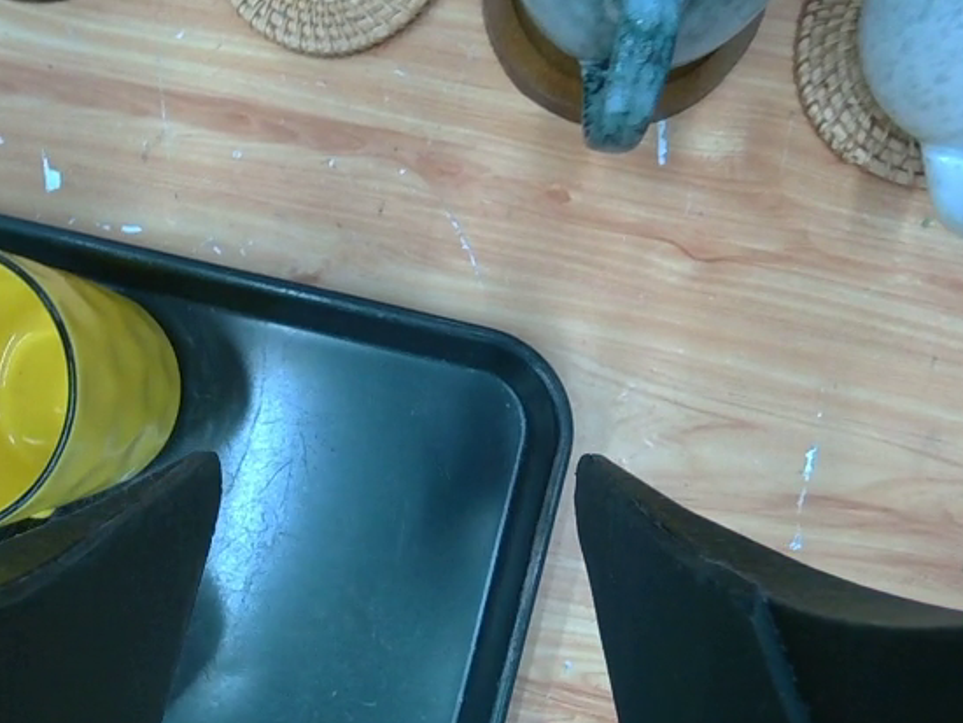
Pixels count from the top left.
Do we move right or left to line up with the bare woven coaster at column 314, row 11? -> left
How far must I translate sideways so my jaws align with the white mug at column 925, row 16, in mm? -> right 158 millimeters
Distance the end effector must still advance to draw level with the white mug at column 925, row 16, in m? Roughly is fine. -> about 0.14 meters
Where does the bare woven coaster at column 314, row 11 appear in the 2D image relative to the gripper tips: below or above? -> above
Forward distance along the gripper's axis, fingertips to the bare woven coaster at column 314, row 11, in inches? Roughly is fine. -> about 8 inches
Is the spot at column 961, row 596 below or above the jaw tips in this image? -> below
